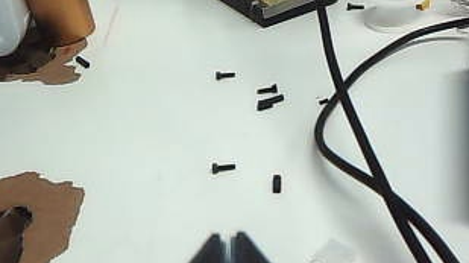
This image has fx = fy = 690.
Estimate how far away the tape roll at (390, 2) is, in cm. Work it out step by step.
Physical size: about 3.9 cm
Edge pixels: (366, 4), (418, 4)
Size in pixels = 418 - 366 = 52 px
Depth = focal length * physical size / size in pixels = 690 * 3.9 / 52 = 51.8 cm
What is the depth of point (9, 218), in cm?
38.2
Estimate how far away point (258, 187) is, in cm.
38.6
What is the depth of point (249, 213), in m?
0.369
